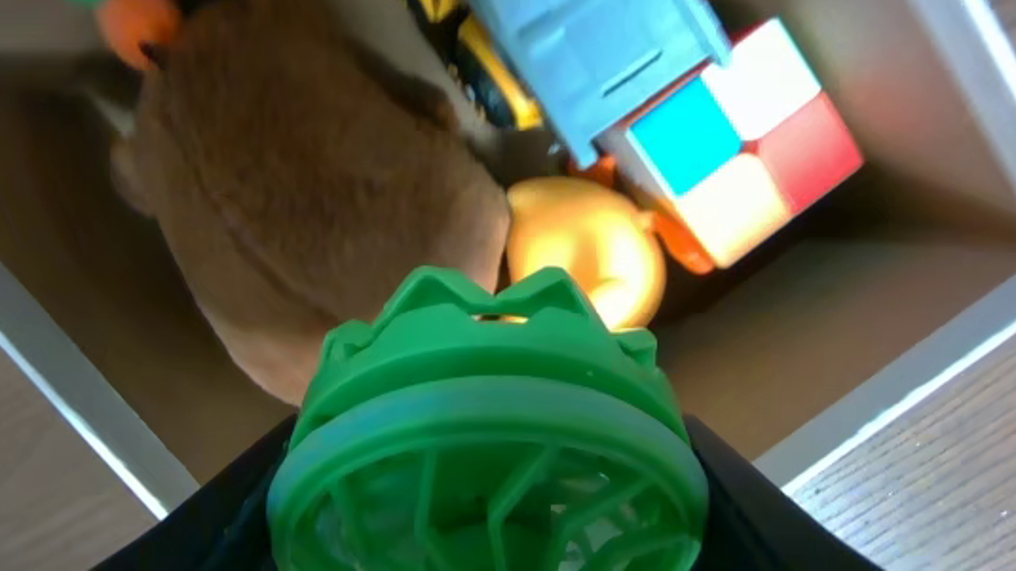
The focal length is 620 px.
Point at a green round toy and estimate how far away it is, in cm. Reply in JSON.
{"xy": [489, 456], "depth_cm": 6.6}
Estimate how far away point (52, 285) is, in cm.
12.8
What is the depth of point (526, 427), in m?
0.06
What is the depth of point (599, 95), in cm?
15.0
